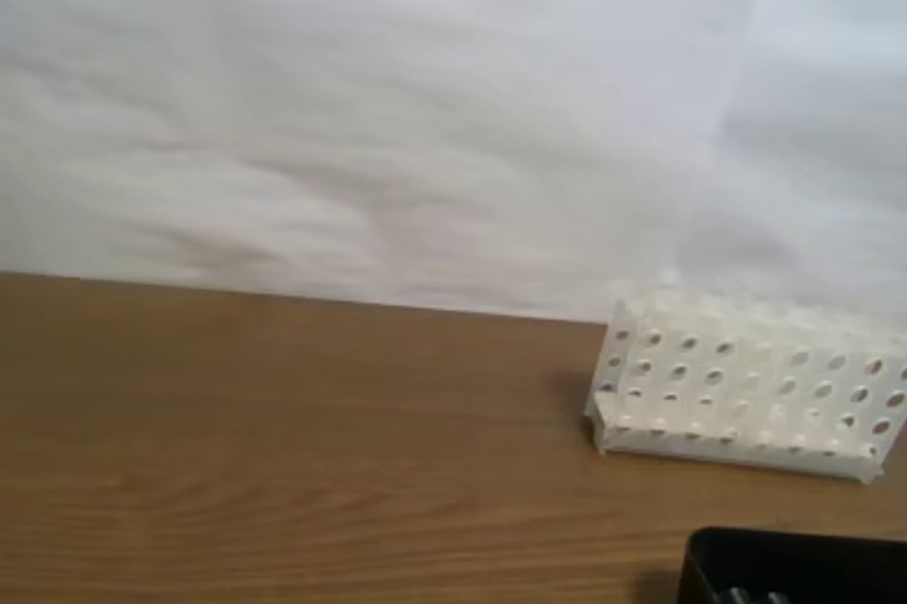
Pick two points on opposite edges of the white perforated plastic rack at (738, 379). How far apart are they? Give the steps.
Real size ≈ 10.0 cm
Edges: (755, 464), (772, 305)
Size in the image = √((772 - 755)² + (464 - 305)²) = 160 px
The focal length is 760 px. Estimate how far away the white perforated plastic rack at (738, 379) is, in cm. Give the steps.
Depth = focal length × real size / size in the image = 760 × 10.0 / 160 = 47.5 cm
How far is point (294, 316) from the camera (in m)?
0.602
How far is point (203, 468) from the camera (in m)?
0.418
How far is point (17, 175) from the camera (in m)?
0.586
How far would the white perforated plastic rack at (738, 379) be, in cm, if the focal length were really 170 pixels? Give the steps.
Depth = focal length × real size / size in the image = 170 × 10.0 / 160 = 10.6 cm
